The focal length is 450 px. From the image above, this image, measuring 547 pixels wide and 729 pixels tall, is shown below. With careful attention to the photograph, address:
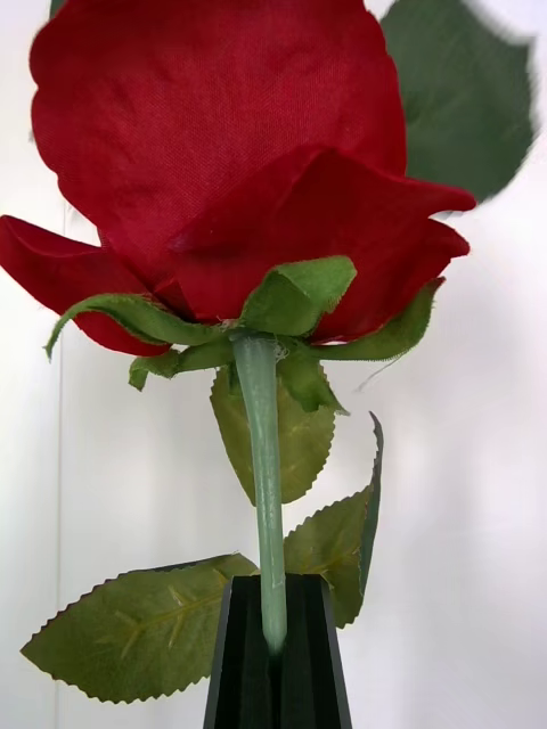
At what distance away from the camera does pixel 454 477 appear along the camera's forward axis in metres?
0.187

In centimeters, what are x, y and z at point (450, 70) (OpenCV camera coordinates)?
(7.3, -11.8, 17.6)

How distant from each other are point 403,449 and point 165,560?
0.372 feet

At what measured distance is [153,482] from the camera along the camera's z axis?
19.7 centimetres

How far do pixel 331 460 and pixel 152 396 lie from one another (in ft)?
0.275

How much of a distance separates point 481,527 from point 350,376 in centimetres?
8.3

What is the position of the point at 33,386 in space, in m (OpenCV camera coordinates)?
(-0.108, 0.010, 0.206)

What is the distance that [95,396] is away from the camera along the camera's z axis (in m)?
0.204

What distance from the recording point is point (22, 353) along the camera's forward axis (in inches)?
8.21

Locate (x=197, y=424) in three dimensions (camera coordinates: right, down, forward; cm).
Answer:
(-3.1, 2.6, 19.8)

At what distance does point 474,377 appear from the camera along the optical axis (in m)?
0.191

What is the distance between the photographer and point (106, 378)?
204 mm

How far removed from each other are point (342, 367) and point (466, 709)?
14.6cm

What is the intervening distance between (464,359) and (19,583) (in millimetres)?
219

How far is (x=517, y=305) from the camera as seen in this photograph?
0.193 metres

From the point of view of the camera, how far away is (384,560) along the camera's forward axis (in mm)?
186

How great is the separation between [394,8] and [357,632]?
245 millimetres

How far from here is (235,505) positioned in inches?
7.61
